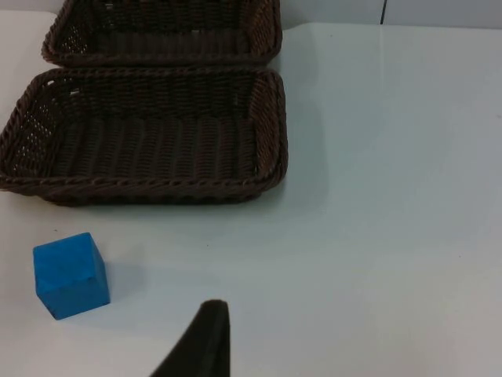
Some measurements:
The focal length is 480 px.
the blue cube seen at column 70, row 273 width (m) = 0.065
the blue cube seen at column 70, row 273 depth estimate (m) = 0.406
